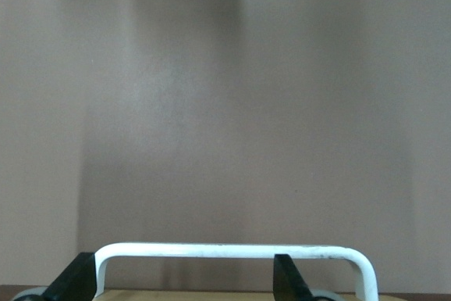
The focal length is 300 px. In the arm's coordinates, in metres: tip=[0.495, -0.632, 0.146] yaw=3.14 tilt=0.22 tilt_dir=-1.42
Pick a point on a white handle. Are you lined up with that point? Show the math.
White handle: pixel (367, 288)
Spot straight below the gripper: (199, 234)
Gap right in the picture: about 0.115 m
Gap up in the picture: about -0.022 m
Picture right, in the arm's axes = (cos(yaw), sin(yaw)) = (cos(3.14), sin(3.14)) = (-1.000, 0.002)
Picture up, in the arm's axes = (-sin(yaw), cos(yaw)) = (-0.002, -1.000)
Move = gap right * picture right + gap up * picture up = 0.115 * (-1.000, 0.002) + (-0.022) * (-0.002, -1.000) = (-0.115, 0.022) m
Goal = tip + move = (0.495, -0.632) + (-0.115, 0.022) = (0.380, -0.610) m
Distance to move = sqrt((-0.115)^2 + 0.022^2) = 0.117 m
Lined up (within 0.02 m)? 0.117 >= 0.02, so no
